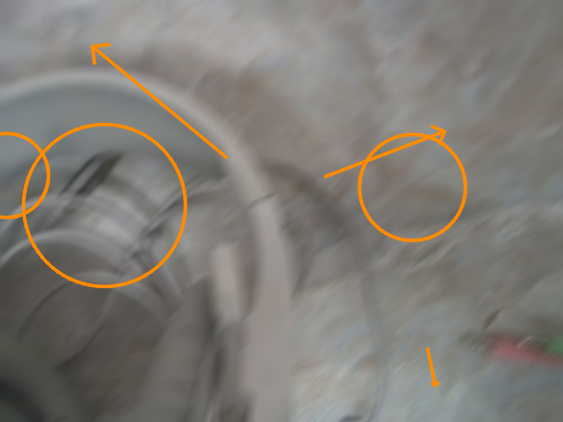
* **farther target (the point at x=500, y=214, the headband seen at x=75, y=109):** The point at x=500, y=214.
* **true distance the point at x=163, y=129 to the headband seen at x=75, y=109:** 39 mm.
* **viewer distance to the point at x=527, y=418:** 216 mm.
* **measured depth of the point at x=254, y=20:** 192 mm.
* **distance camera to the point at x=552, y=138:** 226 mm.
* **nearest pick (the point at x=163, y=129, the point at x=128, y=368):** The point at x=163, y=129.
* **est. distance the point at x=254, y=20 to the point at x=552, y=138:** 173 mm.
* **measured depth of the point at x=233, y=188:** 128 mm.
